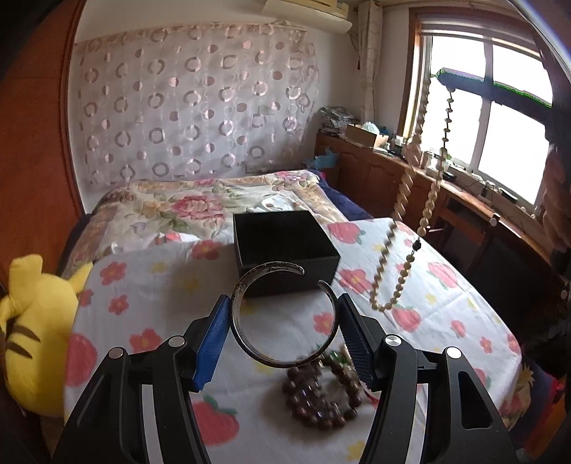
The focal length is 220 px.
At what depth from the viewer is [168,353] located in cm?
6.4

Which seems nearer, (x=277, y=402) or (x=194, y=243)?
(x=277, y=402)

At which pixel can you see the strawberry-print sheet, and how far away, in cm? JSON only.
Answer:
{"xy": [143, 286], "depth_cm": 26.3}

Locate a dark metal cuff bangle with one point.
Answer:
[284,314]

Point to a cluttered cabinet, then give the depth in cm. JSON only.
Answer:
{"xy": [375, 168], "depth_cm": 155.4}

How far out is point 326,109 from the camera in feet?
6.365

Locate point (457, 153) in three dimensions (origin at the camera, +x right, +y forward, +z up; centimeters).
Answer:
(141.1, 127.5, 73.4)

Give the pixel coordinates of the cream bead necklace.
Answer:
[427,211]

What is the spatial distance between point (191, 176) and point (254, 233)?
5.947 ft

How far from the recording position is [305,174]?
1409 mm

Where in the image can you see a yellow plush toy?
[32,332]

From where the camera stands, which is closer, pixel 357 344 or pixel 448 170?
pixel 357 344

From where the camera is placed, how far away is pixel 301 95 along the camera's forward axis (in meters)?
1.767

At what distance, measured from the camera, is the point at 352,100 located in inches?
75.67

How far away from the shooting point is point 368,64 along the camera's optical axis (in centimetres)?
146.5

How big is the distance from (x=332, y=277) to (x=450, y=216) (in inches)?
48.40

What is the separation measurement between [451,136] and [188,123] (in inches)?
88.22

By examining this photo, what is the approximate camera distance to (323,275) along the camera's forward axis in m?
0.284

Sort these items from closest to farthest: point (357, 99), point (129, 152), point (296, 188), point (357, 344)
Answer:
1. point (357, 344)
2. point (296, 188)
3. point (129, 152)
4. point (357, 99)

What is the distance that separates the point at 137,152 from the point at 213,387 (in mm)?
2012

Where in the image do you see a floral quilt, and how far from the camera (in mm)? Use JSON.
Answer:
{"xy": [200, 203], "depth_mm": 1035}

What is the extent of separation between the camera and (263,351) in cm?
21.7

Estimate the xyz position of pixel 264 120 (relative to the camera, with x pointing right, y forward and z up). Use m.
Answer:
(-0.192, 1.815, 1.143)
